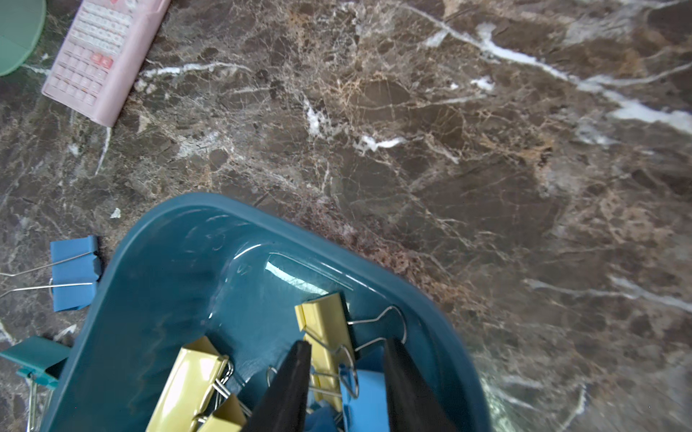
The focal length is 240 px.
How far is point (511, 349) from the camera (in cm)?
12.8
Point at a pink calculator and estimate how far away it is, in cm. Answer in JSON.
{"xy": [114, 27], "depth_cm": 20.5}
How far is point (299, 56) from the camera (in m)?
0.18
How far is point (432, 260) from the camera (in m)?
0.14
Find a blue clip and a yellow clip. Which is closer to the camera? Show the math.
Blue clip: pixel (80, 270), depth ~ 18.7 cm
Yellow clip: pixel (200, 363), depth ~ 14.6 cm
Depths: 14.6 < 18.7
Closer: yellow clip
